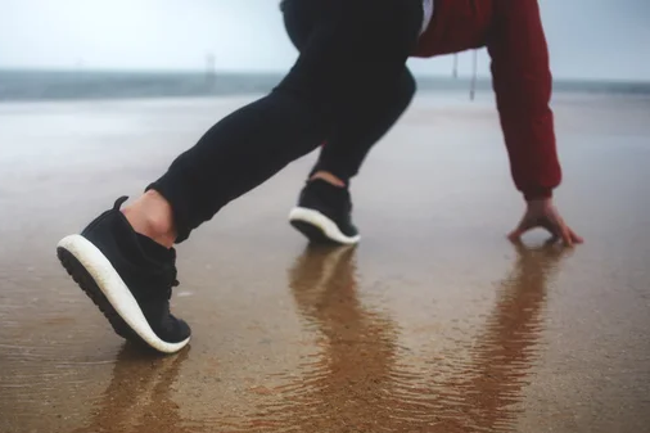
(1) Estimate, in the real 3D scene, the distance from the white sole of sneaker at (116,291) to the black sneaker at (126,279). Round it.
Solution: Around 3 centimetres.
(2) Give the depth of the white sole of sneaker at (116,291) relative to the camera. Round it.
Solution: Around 150 centimetres.
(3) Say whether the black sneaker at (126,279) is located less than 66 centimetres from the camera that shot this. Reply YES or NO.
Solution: NO.
